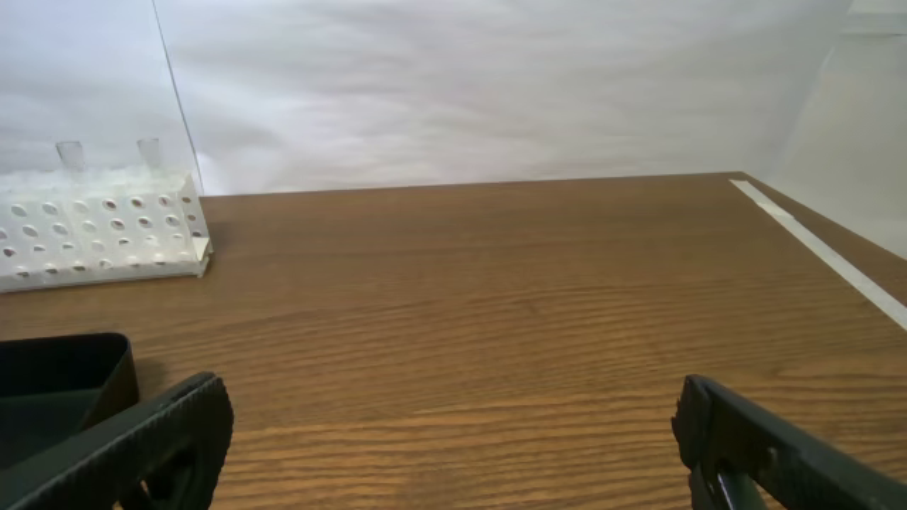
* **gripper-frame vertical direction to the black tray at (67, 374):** down
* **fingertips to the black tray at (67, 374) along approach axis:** 16.3 cm
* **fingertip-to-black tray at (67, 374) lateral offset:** 26.7 cm left
